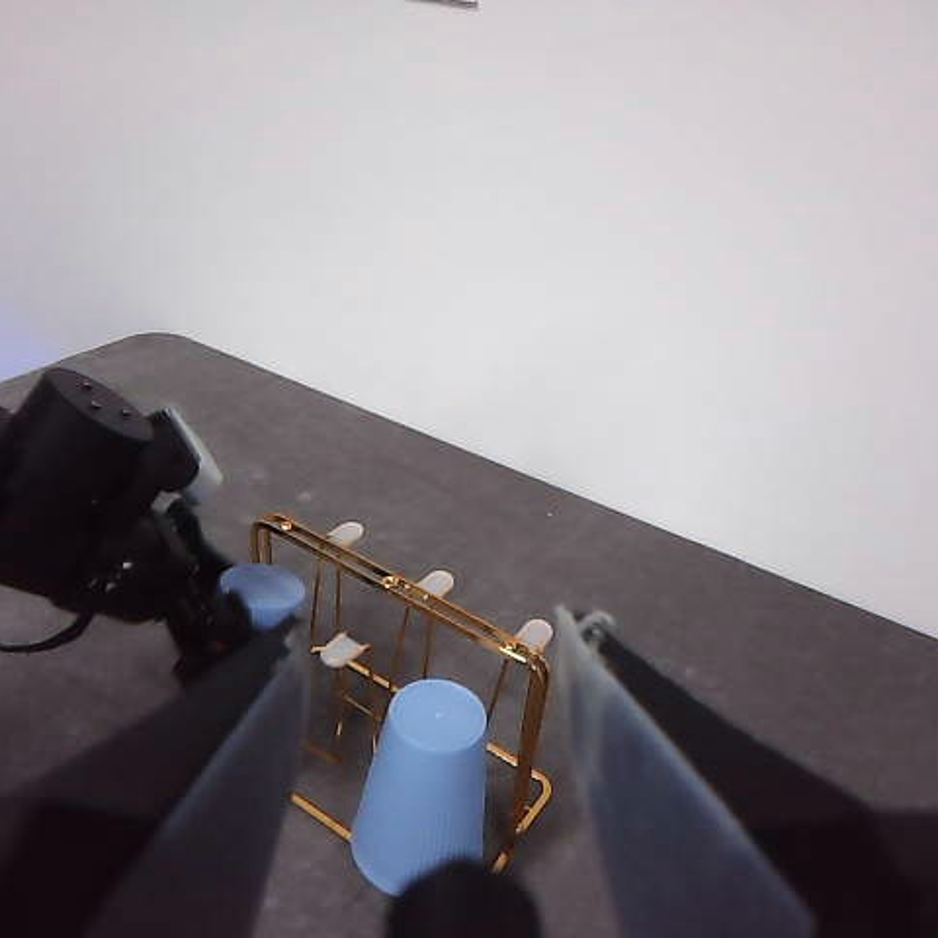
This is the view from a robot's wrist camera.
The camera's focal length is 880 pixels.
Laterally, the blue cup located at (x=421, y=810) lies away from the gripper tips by 1.6 cm left.
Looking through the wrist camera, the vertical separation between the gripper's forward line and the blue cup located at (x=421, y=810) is 28.1 cm down.
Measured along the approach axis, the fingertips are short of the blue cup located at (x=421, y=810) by 27.0 cm.
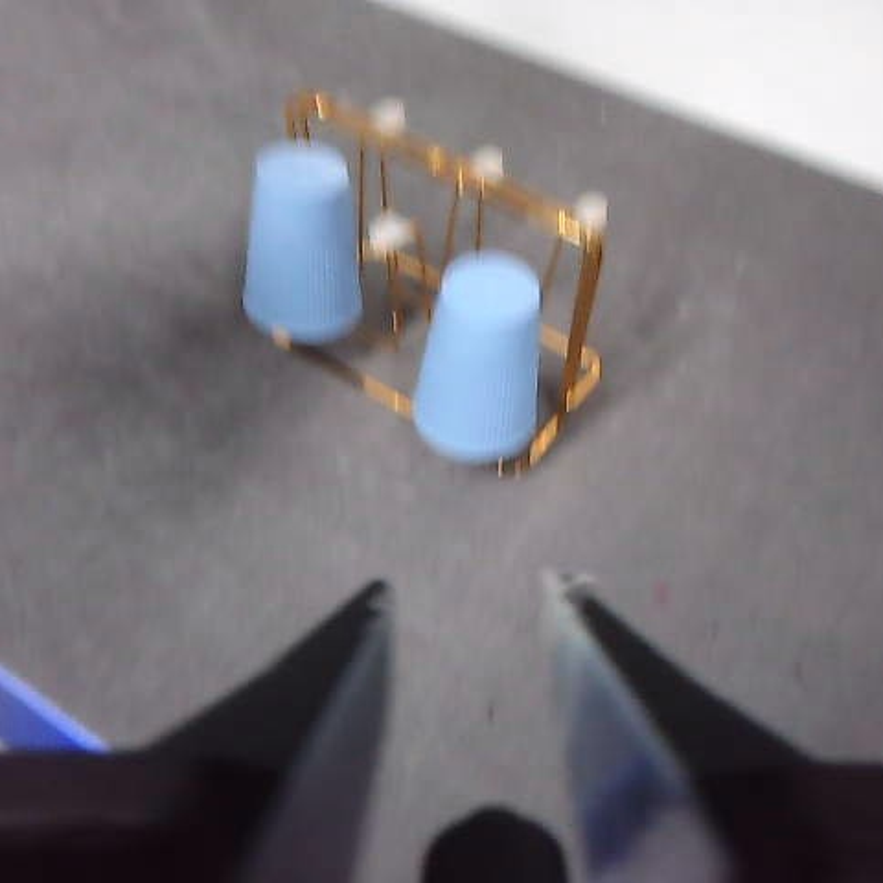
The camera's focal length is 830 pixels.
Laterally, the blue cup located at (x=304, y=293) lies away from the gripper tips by 11.4 cm left.
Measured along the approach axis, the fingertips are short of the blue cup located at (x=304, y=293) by 41.3 cm.
